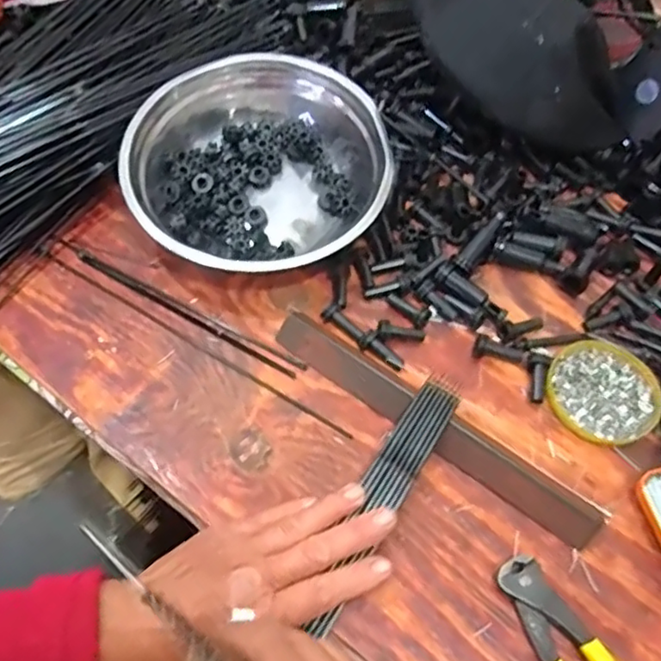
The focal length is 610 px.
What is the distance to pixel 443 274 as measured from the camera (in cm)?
51.3

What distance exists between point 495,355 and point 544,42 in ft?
0.93

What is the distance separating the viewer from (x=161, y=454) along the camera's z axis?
1.455 ft

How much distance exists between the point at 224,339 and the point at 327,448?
0.408 ft

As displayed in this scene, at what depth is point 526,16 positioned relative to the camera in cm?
53.8

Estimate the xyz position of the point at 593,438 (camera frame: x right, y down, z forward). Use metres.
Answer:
(0.194, 0.080, 0.454)

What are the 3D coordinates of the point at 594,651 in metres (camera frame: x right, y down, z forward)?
(0.160, 0.195, 0.372)

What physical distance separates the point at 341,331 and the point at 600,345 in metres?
0.21

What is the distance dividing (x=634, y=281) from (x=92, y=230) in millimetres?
482

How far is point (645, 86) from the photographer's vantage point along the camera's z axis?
0.57 metres

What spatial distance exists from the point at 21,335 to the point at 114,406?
10.3 cm

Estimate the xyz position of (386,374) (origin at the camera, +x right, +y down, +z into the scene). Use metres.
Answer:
(0.043, 0.034, 0.477)

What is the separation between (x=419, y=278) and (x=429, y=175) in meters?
0.13

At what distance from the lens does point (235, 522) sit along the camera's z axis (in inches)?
15.81

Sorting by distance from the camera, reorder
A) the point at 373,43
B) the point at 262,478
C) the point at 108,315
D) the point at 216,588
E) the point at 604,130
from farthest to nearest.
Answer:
the point at 373,43 → the point at 604,130 → the point at 108,315 → the point at 262,478 → the point at 216,588

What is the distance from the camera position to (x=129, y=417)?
1.483ft

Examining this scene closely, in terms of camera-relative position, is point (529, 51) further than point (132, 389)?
Yes

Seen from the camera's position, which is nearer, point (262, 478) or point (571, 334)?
point (262, 478)

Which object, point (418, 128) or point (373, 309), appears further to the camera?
point (418, 128)

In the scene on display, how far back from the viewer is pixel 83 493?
3.908ft

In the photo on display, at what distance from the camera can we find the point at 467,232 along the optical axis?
0.55 m

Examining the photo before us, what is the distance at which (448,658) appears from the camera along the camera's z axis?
0.38 m

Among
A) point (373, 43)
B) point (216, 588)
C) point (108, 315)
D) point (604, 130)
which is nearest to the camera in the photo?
point (216, 588)
